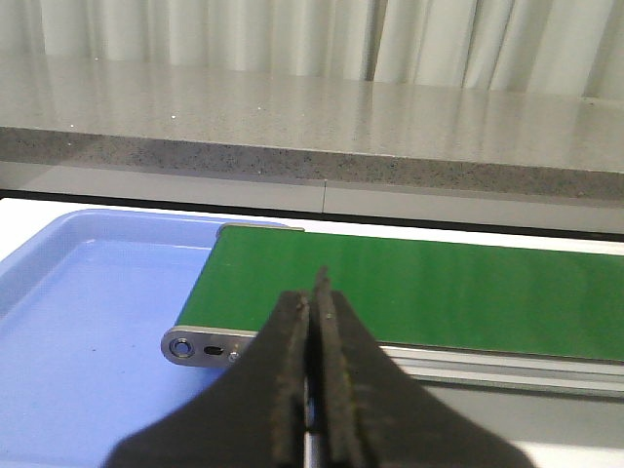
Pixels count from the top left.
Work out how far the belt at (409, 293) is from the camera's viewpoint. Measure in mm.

356 mm

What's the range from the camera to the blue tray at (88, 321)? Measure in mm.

398 mm

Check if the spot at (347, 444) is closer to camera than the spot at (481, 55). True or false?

true

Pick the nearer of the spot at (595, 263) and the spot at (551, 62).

the spot at (595, 263)

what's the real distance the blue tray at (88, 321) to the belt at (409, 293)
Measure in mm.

263 mm

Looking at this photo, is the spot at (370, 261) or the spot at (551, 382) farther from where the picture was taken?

the spot at (370, 261)

